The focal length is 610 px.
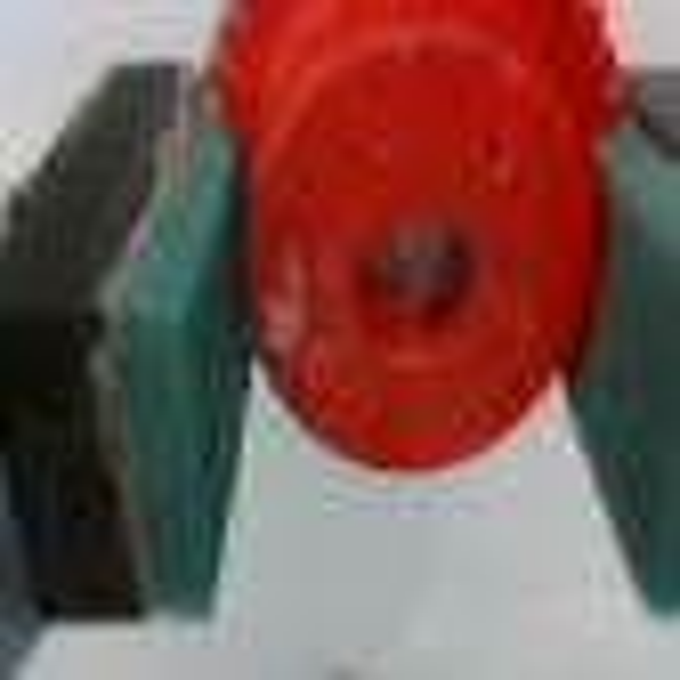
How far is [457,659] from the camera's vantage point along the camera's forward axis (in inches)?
14.50

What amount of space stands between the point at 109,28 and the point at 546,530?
0.382 metres

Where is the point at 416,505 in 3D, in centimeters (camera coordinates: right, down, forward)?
(4.2, 9.2, 33.3)

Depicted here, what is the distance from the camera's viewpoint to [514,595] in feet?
1.171

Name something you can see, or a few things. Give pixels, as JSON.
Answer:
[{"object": "red gear", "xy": [408, 246]}]

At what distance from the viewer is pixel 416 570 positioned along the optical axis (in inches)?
13.61

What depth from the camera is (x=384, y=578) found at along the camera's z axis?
34.6 centimetres

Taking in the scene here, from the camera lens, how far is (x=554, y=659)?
1.243 ft

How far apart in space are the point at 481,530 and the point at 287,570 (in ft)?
0.379

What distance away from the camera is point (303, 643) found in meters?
0.354

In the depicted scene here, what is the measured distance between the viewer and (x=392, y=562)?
1.127 feet

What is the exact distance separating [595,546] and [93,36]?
0.422 meters

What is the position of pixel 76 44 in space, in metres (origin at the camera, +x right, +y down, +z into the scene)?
(-0.146, -0.163, 0.295)

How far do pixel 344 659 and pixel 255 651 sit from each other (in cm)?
5.8

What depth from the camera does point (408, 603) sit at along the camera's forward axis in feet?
1.153
